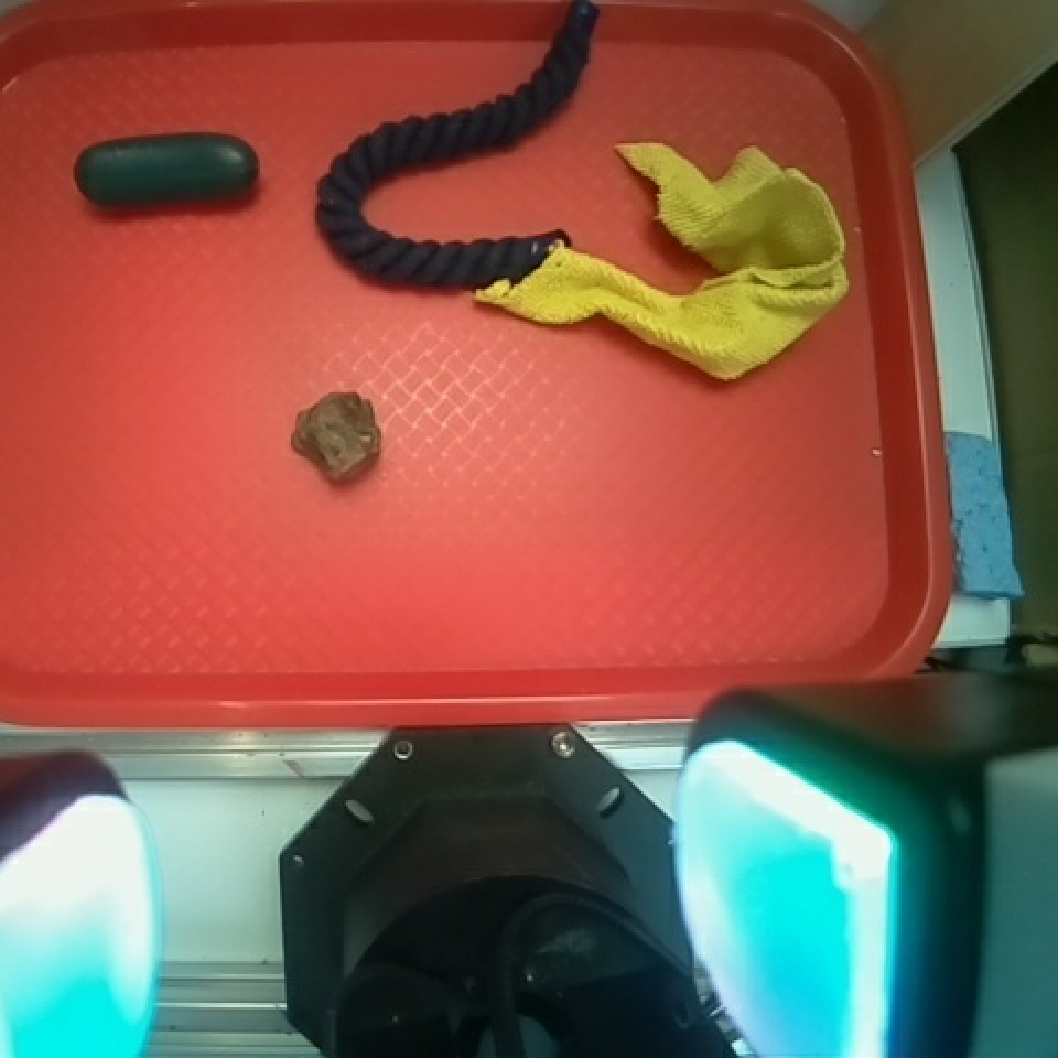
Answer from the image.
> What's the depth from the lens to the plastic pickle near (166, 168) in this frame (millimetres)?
Looks like 277 mm.
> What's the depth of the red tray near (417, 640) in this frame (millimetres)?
Looks like 283 mm.
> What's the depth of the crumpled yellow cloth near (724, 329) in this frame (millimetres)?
Looks like 273 mm.
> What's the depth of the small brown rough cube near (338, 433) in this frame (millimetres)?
Looks like 260 mm.
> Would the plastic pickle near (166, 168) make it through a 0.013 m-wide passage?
nope
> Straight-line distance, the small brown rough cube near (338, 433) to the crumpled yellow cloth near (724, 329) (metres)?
That's roughly 0.15 m.
